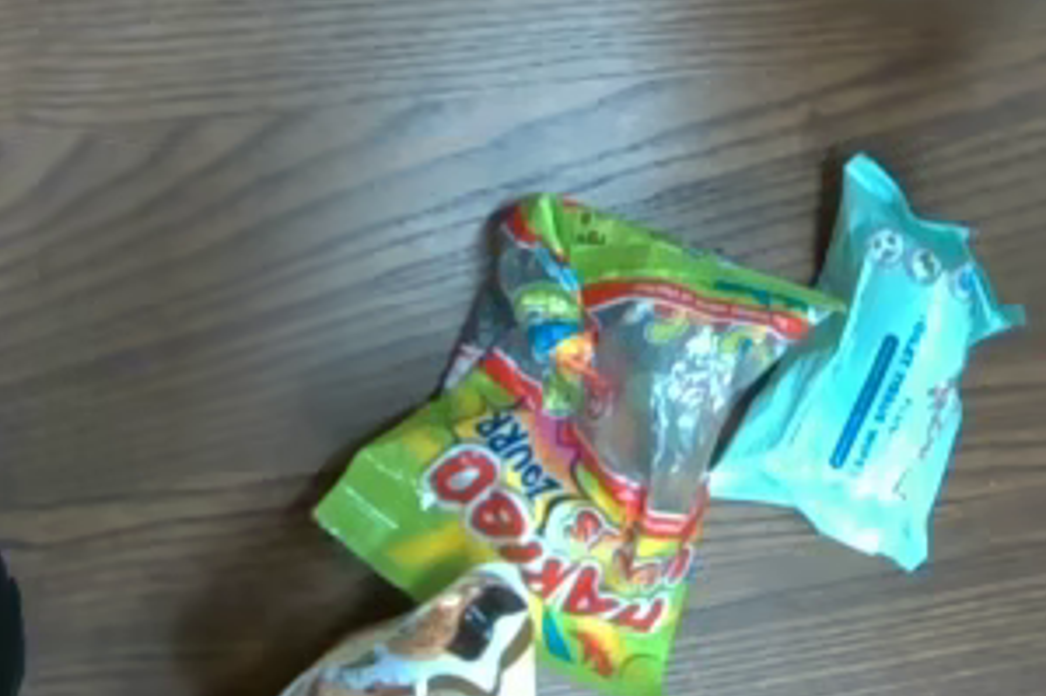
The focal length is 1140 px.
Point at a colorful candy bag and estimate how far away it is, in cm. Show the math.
Pixel: (540, 470)
Edge pixels: (508, 560), (656, 236)
Apparent size = √((656 − 508)² + (560 − 236)²) = 356 px
True size ≈ 11.7 cm
Depth = focal length × true size ÷ apparent size = 1140 × 11.7 ÷ 356 = 37.5 cm
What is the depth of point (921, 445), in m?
0.396
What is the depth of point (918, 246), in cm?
39.9
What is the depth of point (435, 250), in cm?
40.3
